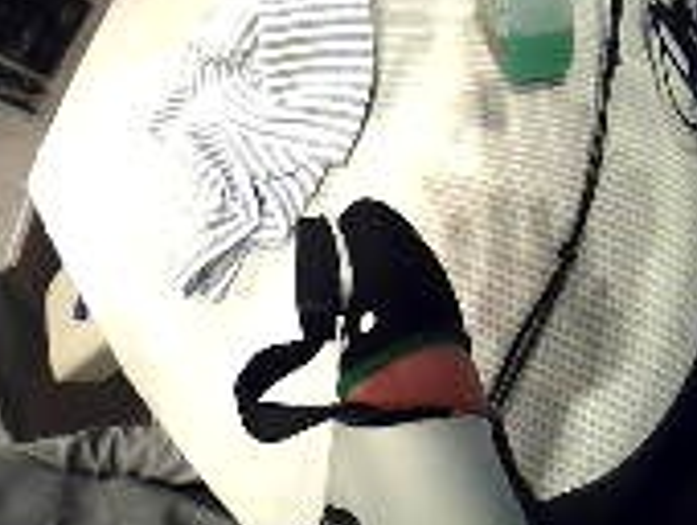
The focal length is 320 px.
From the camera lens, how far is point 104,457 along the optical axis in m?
0.371

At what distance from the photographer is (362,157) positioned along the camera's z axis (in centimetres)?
22.9

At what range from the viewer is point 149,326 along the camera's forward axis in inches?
10.96

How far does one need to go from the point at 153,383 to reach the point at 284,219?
8.00 inches

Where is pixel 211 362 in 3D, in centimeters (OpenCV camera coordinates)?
(-10.3, 8.7, 24.6)

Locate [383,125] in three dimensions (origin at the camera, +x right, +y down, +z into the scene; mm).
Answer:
(30, -95, 227)

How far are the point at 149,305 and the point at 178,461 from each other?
285 mm

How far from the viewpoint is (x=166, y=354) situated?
26.4cm

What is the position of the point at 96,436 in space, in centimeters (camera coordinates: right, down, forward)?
(-35.8, 32.3, 39.3)

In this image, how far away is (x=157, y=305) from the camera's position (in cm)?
27.9

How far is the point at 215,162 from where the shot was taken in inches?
9.62

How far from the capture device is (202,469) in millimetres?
230

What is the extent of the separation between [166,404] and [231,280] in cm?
13.4

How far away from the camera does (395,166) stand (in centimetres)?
22.1

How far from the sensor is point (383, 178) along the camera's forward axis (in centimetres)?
22.2
